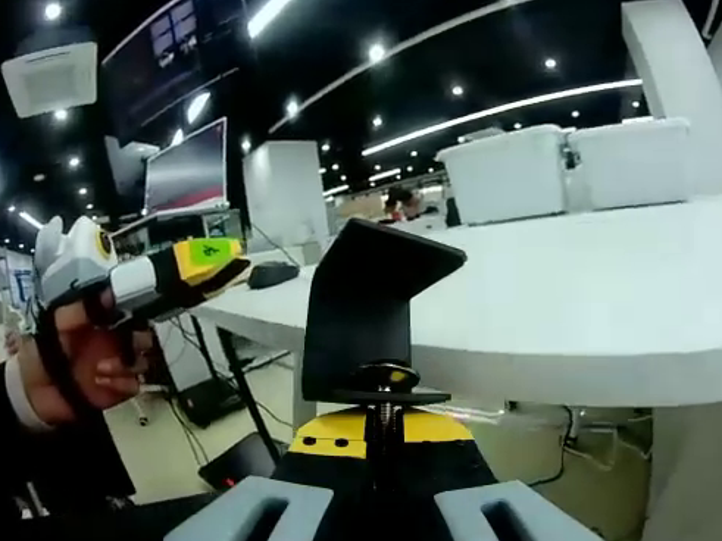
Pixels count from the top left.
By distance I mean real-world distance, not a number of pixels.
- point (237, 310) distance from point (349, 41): 346.9 centimetres.
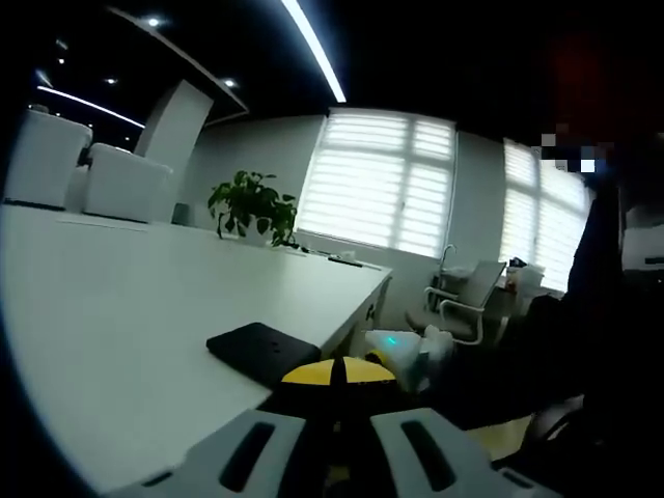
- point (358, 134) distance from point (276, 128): 127.3 centimetres.
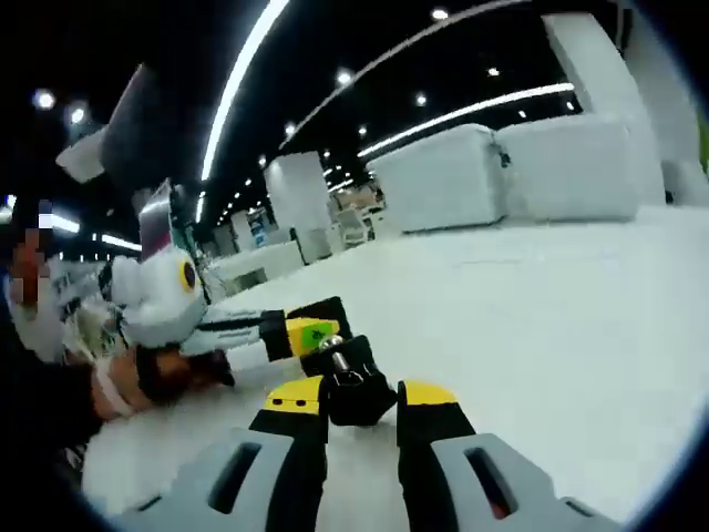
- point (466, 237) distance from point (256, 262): 178.4 centimetres.
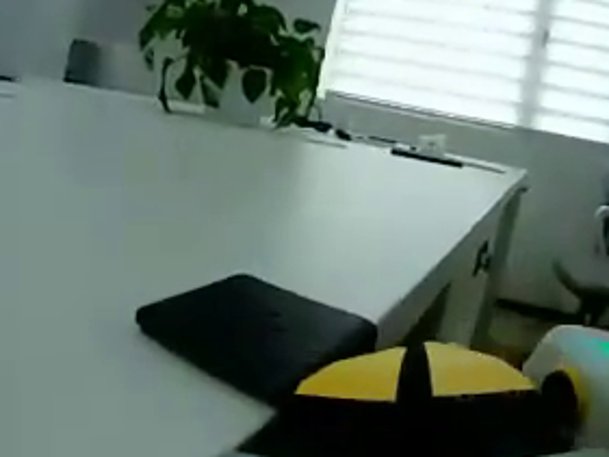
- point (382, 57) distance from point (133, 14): 222.3 centimetres.
